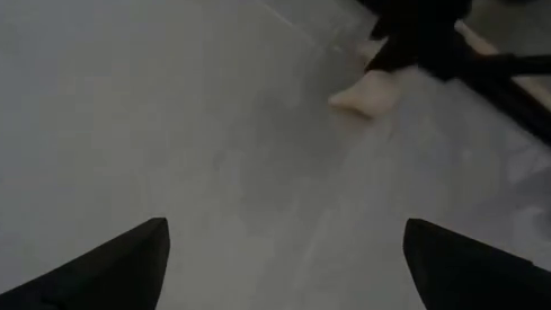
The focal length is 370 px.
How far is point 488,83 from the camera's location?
546 millimetres

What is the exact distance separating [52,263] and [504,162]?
0.504 m

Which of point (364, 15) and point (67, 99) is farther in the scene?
point (364, 15)

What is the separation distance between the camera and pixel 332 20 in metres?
0.475

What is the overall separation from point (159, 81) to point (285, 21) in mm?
190

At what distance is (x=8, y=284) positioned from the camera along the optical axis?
0.180 meters

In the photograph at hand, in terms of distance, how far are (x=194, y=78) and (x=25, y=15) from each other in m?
0.134

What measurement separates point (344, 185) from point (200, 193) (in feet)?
0.441

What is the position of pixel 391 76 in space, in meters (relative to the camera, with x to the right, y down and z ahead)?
(0.116, -0.079, 0.377)

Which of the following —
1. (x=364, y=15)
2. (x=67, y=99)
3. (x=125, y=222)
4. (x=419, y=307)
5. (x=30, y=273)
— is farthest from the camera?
(x=364, y=15)

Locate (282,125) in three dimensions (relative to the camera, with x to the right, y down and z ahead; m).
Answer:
(0.006, -0.026, 0.334)

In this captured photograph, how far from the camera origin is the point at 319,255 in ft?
0.908

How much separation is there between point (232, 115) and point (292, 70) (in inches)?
4.06

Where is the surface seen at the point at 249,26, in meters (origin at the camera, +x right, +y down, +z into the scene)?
(-0.028, -0.135, 0.390)

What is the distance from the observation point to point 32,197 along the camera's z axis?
0.680 feet

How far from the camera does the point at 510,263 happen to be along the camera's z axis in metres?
0.078

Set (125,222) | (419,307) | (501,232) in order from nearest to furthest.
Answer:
(125,222)
(419,307)
(501,232)

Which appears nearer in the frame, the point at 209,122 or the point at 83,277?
the point at 83,277

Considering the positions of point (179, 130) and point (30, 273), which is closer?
point (30, 273)

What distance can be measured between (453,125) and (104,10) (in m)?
0.411

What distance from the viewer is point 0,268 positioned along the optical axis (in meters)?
0.182

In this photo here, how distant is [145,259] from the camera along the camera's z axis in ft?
0.276

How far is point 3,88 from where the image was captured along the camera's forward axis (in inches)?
9.24
